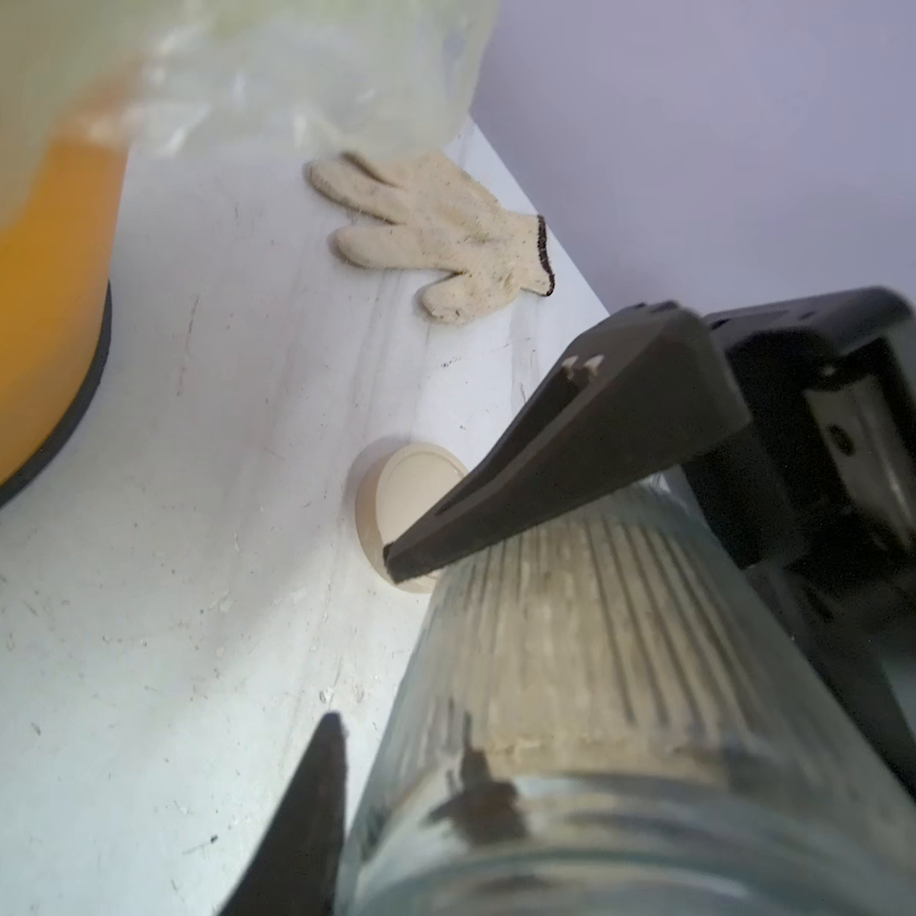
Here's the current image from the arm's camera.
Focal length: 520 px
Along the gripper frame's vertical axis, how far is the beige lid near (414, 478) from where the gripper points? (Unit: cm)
6.0 cm down
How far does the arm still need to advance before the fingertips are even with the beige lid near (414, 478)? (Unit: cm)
19.7 cm
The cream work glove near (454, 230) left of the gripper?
no
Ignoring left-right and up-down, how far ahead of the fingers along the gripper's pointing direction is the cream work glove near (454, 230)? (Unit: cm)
36.2 cm
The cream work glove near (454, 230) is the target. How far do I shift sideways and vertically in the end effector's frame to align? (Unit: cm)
3.8 cm to the right; 5.1 cm up
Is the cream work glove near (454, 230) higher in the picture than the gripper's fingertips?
yes
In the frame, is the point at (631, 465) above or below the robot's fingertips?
above
